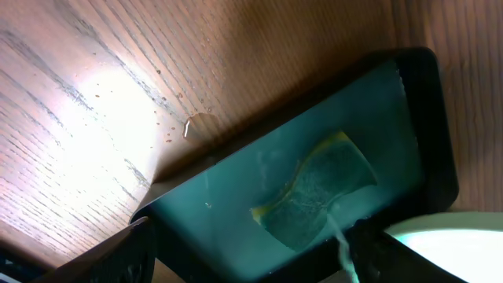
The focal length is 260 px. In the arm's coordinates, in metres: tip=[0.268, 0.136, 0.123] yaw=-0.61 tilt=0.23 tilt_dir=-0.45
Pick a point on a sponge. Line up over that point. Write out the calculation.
Sponge: at (319, 192)
Where the gripper would land: (217, 117)
Gap right in the picture ~ 0.087 m
Gap up in the picture ~ -0.066 m
Picture right, in the arm's axes = (cos(yaw), sin(yaw)) = (cos(-0.61), sin(-0.61)) = (0.820, -0.573)
Picture up, in the arm's axes = (-sin(yaw), cos(yaw)) = (0.573, 0.820)
Move = gap right * picture right + gap up * picture up = 0.087 * (0.820, -0.573) + (-0.066) * (0.573, 0.820) = (0.034, -0.104) m
Target = tip + move = (0.268, 0.136) + (0.034, -0.104) = (0.302, 0.032) m
Distance to move = sqrt(0.034**2 + (-0.104)**2) = 0.109 m
Lined up to begin with (within 0.02 m)? 0.109 >= 0.02, so no
